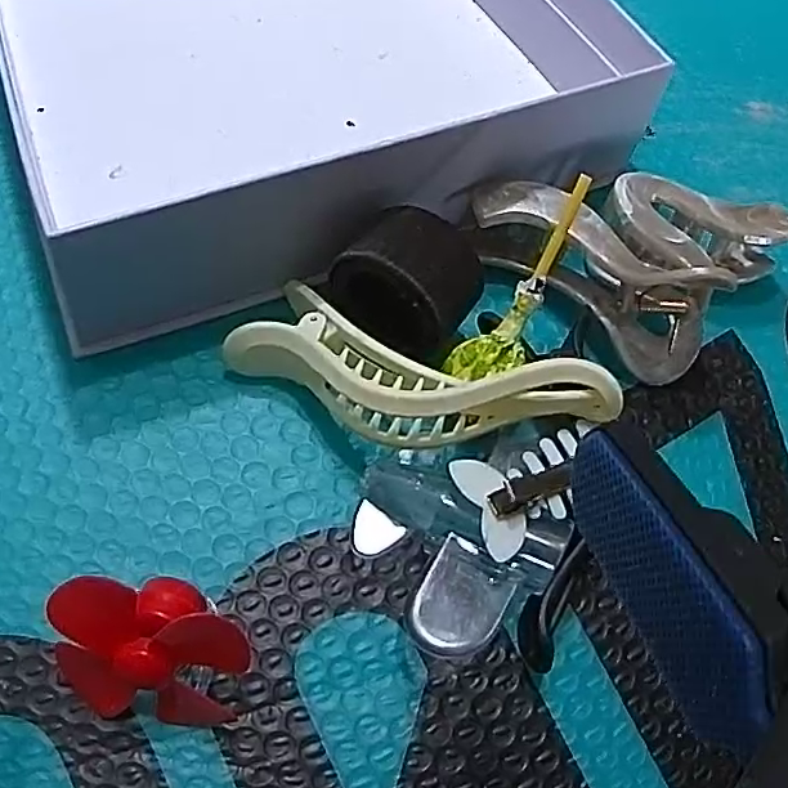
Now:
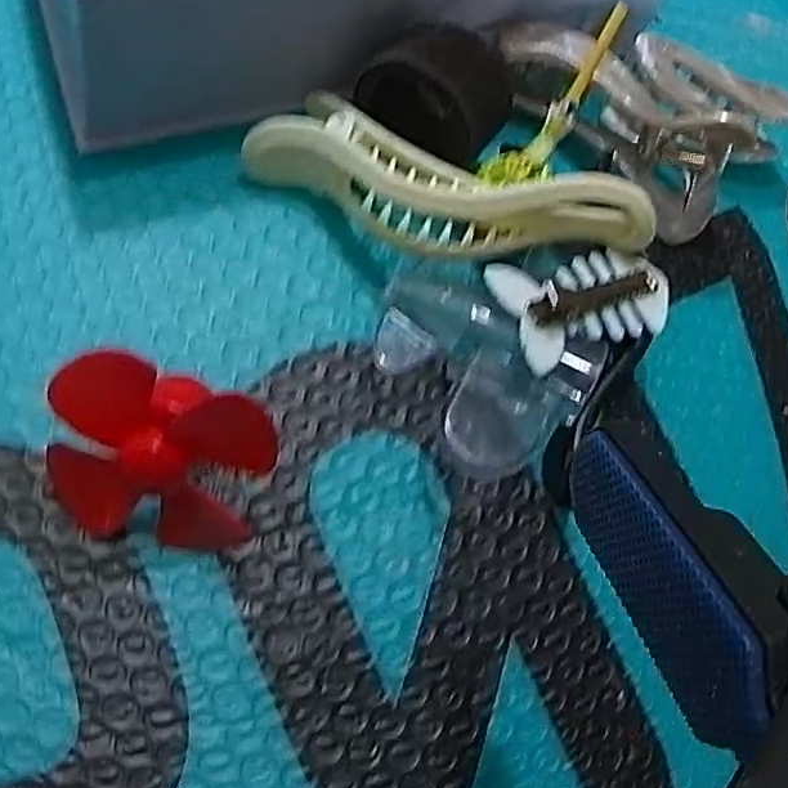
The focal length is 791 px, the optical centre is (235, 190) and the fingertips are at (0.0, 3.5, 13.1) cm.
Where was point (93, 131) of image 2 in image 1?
[85, 339]
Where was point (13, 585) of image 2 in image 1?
[36, 758]
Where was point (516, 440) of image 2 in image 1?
[488, 611]
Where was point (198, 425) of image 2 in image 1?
[180, 636]
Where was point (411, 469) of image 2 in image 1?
[389, 643]
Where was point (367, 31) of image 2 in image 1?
[342, 217]
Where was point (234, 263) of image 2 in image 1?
[222, 459]
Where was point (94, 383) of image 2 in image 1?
[86, 603]
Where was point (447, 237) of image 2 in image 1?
[417, 430]
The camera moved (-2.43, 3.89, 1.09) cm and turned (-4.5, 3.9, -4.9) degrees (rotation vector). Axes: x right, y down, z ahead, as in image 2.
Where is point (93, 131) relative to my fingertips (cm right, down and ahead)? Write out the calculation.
Same point in image 1: (85, 339)
Lens distortion: small
Without the rotation = (85, 339) rotated by (4.5, -3.9, 4.9) degrees = (21, 262)
Shift in y = 262 − 131 = 131 px
Pixels from centre = 262 − 190 = 72 px
Depth = (focal length × move down − pixels from centre × move ahead) ÷ shift = (791 × 3.89 − 72 × 1.09) ÷ 131 = (3076.99 − 78.48) ÷ 131 = 2998.51 ÷ 131 = 22.9 cm
Right of the camera = (x − centre x) × depth ÷ focal length = (93 − 235) × 22.9 ÷ 791 = -4.1 cm
Down from the camera = (y − centre y) × depth ÷ focal length = (131 − 190) × 22.9 ÷ 791 = -1.7 cm
From the fingertips = (right, down, depth) − fingertips = (-4.1, -1.7, 22.9) − (0.0, 3.5, 13.1) = (-4.1, -5.2, 9.8) cm
Is that point where the fingertips would close? no
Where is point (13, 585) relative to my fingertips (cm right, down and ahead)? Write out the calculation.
Same point in image 1: (36, 758)
Lens distortion: too large to triangulate
Estimated depth ≈ 15.3 cm
Right of the camera ≈ -4.9 cm
Down from the camera ≈ 8.7 cm
From the fingertips = (right, down, depth) − fingertips = (-4.9, 8.7, 15.3) − (0.0, 3.5, 13.1) = (-4.9, 5.2, 2.2) cm
Is that point where the fingertips would close? no
